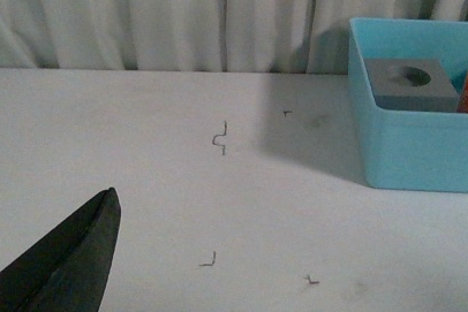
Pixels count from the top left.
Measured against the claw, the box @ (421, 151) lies right.
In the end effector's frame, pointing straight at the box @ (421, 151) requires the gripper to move down.
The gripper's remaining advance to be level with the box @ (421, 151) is 0.284 m.
